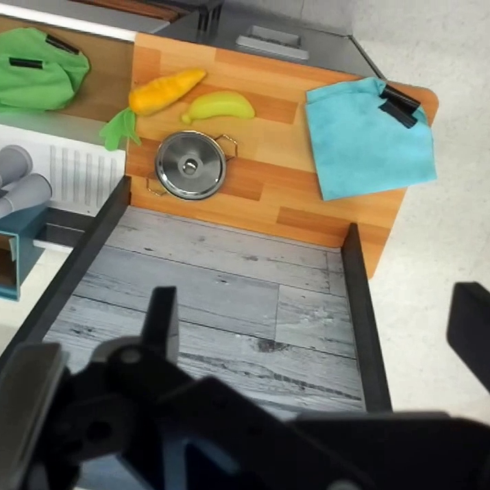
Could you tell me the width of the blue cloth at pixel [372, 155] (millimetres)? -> 144 millimetres
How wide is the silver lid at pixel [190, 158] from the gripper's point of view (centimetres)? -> It measures about 9.9 centimetres.
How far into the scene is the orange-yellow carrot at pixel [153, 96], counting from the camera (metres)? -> Close to 0.649 metres.
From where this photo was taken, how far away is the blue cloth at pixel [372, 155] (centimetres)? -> I'd say 66.1 centimetres.
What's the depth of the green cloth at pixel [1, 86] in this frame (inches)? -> Somewhere near 29.4 inches.
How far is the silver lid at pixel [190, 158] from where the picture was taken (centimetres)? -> Close to 70.4 centimetres.
